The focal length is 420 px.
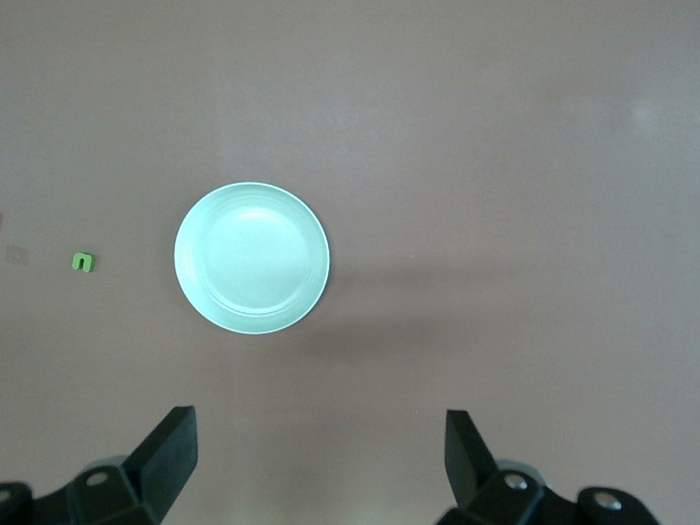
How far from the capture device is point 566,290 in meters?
0.59

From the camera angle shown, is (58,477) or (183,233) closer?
(183,233)

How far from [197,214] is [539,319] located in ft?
1.60

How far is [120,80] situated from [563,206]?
0.60m

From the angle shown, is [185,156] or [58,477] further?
[58,477]

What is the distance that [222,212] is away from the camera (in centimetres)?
55.3

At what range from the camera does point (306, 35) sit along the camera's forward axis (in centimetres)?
52.6

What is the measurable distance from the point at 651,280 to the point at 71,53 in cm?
82.5

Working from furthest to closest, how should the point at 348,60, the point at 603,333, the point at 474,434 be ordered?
the point at 603,333 → the point at 348,60 → the point at 474,434

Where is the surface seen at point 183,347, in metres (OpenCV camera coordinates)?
(-0.236, 0.116, 0.587)

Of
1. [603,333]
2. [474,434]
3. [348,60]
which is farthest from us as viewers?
[603,333]

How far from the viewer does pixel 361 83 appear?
0.54 metres

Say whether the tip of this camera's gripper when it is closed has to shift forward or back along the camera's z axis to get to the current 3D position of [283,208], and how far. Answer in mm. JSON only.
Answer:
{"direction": "forward", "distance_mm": 391}

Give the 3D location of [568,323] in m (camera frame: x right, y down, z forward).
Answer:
(0.305, 0.084, 0.597)

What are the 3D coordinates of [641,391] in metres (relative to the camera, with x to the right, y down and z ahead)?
(0.424, 0.187, 0.616)

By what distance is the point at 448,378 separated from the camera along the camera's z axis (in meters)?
0.60

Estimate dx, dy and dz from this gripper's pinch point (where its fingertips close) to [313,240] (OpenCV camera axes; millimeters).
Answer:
(-41, -91, 394)

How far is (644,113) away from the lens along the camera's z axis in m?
0.55

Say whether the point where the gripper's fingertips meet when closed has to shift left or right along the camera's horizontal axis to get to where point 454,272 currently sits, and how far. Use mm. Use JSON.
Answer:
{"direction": "right", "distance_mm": 150}

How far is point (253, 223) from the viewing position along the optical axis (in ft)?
1.83

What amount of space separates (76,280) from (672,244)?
82.0 centimetres

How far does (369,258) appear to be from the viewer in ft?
1.89

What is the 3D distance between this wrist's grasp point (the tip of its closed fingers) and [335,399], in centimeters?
46.2

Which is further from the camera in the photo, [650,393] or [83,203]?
[650,393]

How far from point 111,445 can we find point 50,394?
4.38 inches

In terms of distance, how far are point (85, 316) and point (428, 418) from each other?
501 millimetres

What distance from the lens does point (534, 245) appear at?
578 mm
